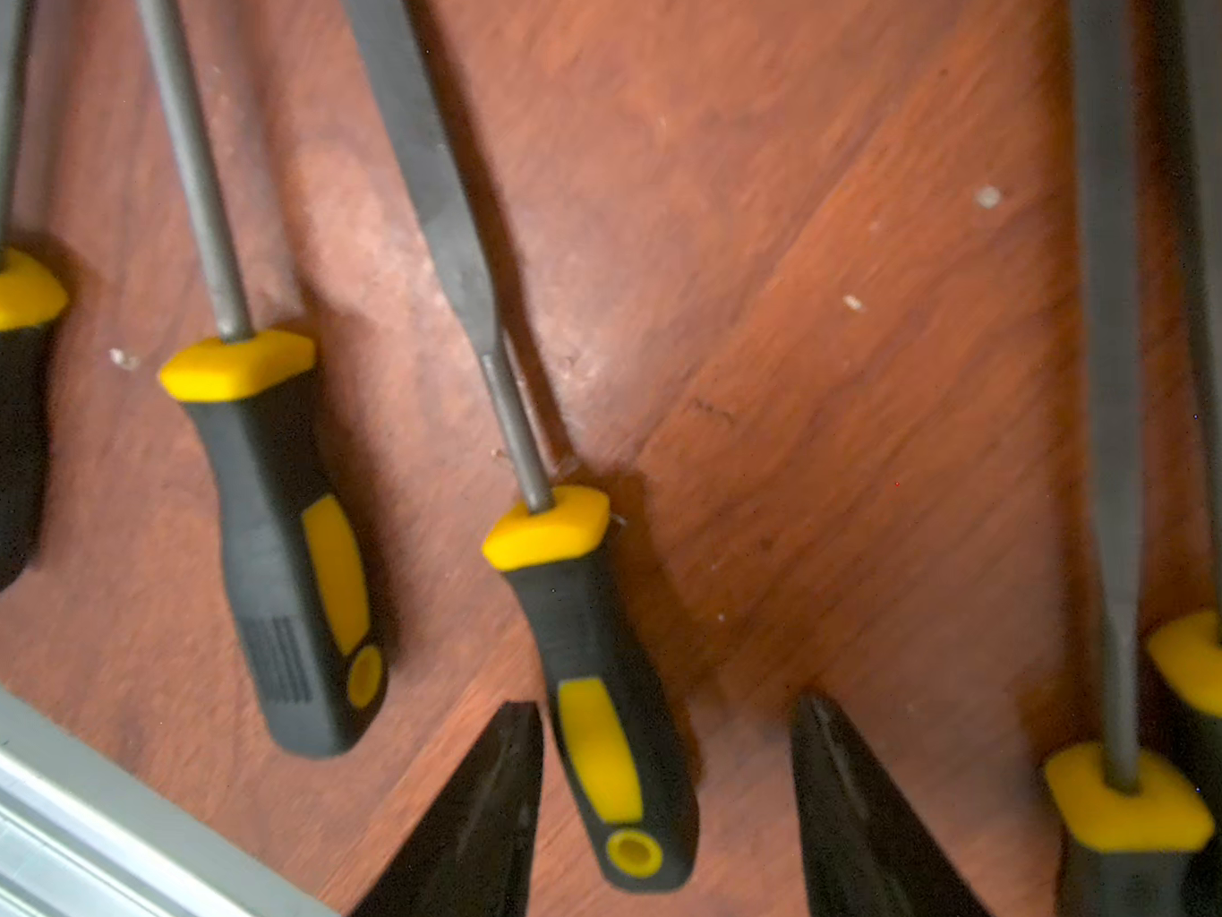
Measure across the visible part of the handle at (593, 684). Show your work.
Real span ≈ 5.8 cm
Edges: (542, 513), (656, 891)
Span in pixels = √((656 - 542)² + (891 - 513)²) = 395 px
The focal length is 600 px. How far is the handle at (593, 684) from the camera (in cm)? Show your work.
Depth = focal length · real span / span in pixels = 600 · 5.8 / 395 = 8.8 cm
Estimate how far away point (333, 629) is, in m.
0.086
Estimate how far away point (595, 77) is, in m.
0.070
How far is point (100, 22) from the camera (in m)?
0.075
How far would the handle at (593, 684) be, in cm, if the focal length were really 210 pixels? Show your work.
Depth = focal length · real span / span in pixels = 210 · 5.8 / 395 = 3.1 cm
